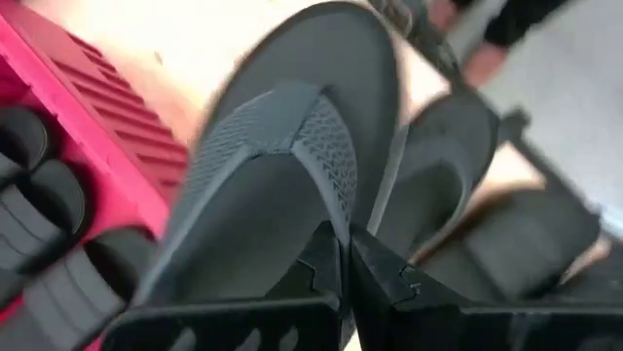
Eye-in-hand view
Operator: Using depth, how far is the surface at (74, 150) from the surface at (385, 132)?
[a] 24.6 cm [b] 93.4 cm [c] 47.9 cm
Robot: c
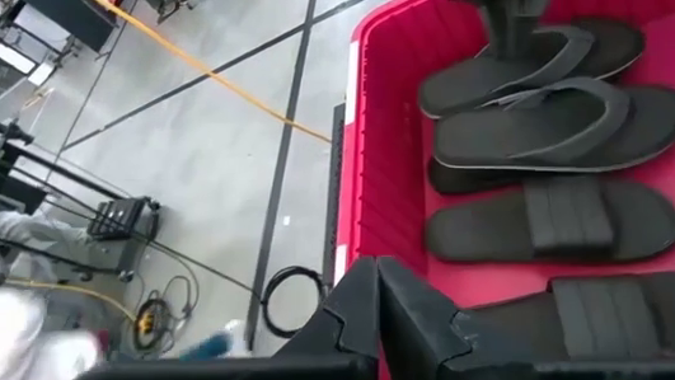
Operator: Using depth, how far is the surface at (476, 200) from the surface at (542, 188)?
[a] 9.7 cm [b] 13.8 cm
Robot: a
